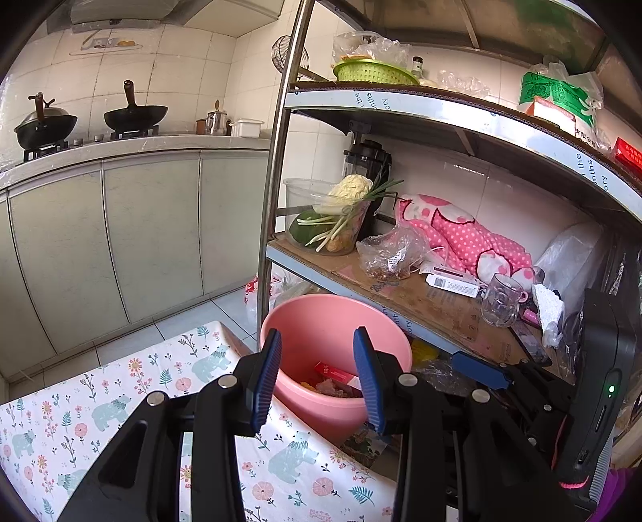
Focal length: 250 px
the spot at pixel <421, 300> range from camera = 47 centimetres
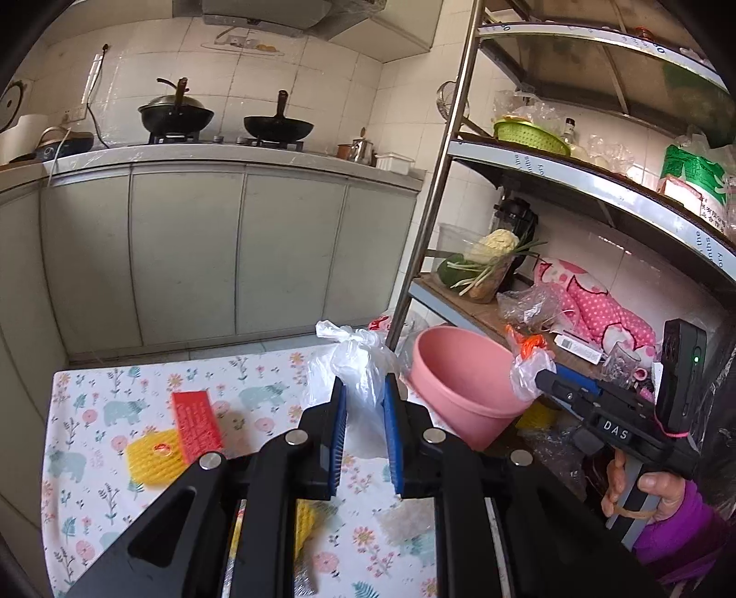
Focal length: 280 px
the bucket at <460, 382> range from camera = 56 centimetres
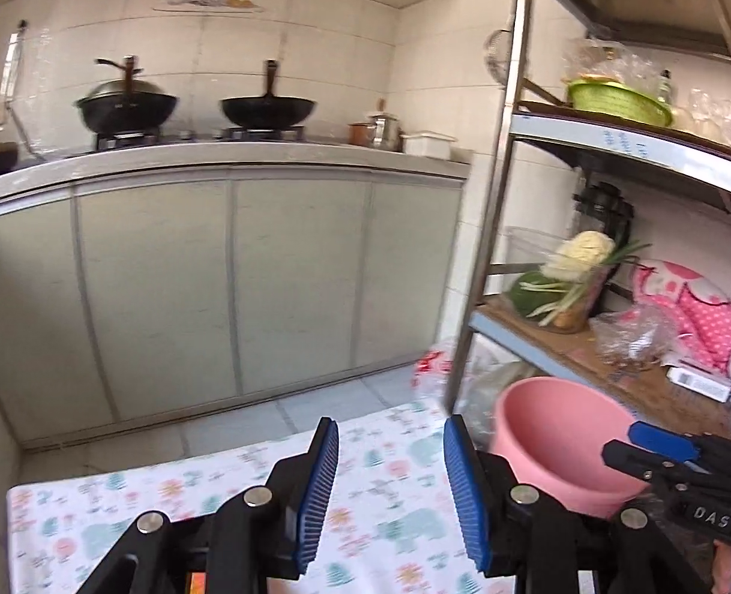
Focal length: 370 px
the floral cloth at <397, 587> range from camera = 23 centimetres
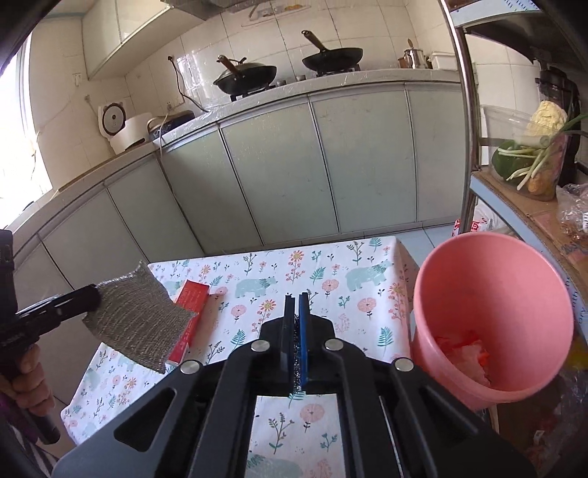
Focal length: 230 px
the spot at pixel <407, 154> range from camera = 82 centimetres
